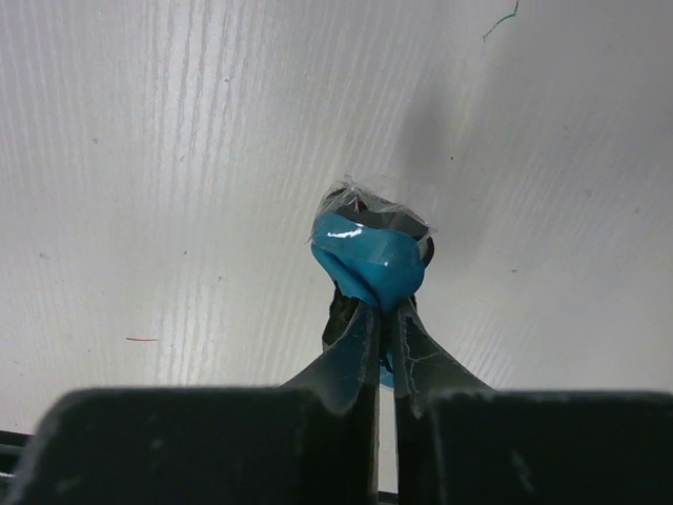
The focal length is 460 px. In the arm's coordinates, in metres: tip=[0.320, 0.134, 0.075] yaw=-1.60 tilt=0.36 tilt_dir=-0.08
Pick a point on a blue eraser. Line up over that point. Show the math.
Blue eraser: at (369, 261)
Where the gripper would land: (384, 216)
Offset right in the picture ≈ -0.005 m
Offset up in the picture ≈ 0.024 m, after correcting for the viewing angle (in raw pixels, the point is below the landing spot)
Picture right, in the arm's axes = (cos(yaw), sin(yaw)) = (cos(-1.60), sin(-1.60)) = (-0.029, -1.000)
Picture up, in the arm's axes = (-sin(yaw), cos(yaw)) = (1.000, -0.029)
Move = offset right × picture right + offset up × picture up = -0.005 × (-0.029, -1.000) + 0.024 × (1.000, -0.029) = (0.024, 0.004) m
Goal = tip + move = (0.320, 0.134) + (0.024, 0.004) = (0.344, 0.138) m
Distance to move = √(0.024² + 0.004²) = 0.024 m
Lined up to begin with (within 0.02 m)? 0.024 ≥ 0.02, so no
